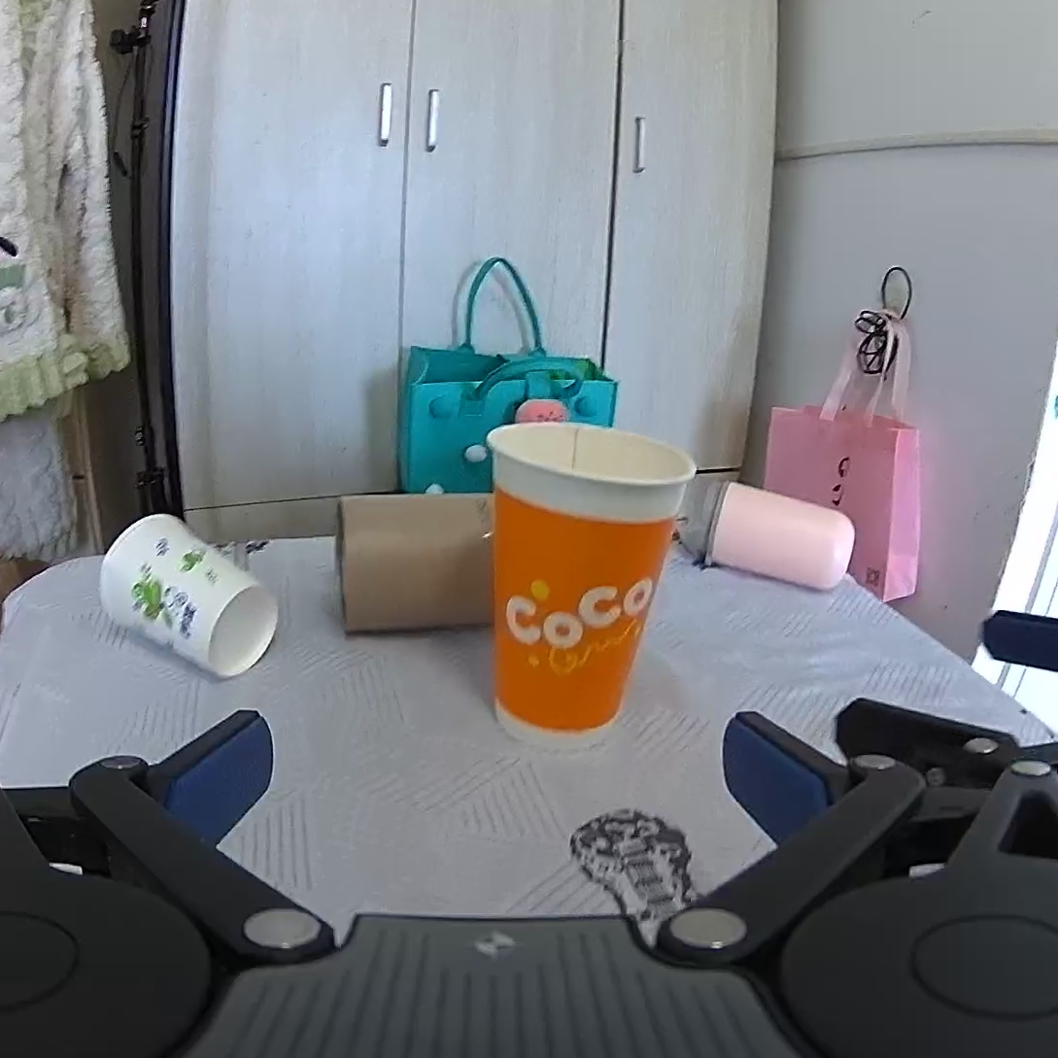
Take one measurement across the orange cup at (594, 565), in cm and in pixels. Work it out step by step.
True span ≈ 14.4 cm
Endpoints: (590, 426), (600, 736)
Span in the image = √((600 - 590)² + (736 - 426)²) = 310 px
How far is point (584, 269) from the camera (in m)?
1.124
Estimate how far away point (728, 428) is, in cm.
135.5
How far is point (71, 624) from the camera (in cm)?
38.4
